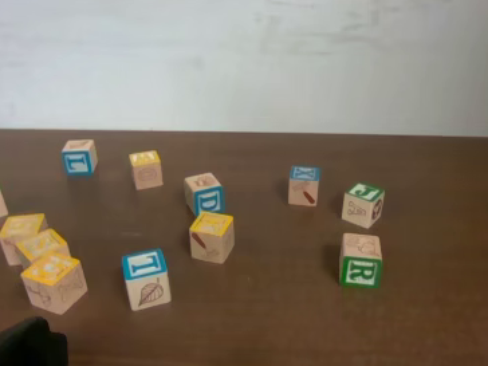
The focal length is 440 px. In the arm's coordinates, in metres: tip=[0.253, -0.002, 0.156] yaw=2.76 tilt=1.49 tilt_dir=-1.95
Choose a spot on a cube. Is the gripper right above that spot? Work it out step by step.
Cube: at (144, 266)
Going straight down, the gripper lands: below the image
Offset right in the image ~ -0.092 m
Offset up in the image ~ 0.186 m
Image right, in the arm's axes = (cos(yaw), sin(yaw)) = (cos(2.76), sin(2.76)) = (-0.928, 0.372)
Image up, in the arm's axes = (-sin(yaw), cos(yaw)) = (-0.372, -0.928)
Move = offset right * image right + offset up * image up = -0.092 * (-0.928, 0.372) + 0.186 * (-0.372, -0.928) = (0.016, -0.207) m
Target = tip + move = (0.253, -0.002) + (0.016, -0.207) = (0.269, -0.209) m
Length of the move = sqrt(0.016**2 + (-0.207)**2) = 0.208 m
Lined up (within 0.02 m)? 0.208 >= 0.02, so no
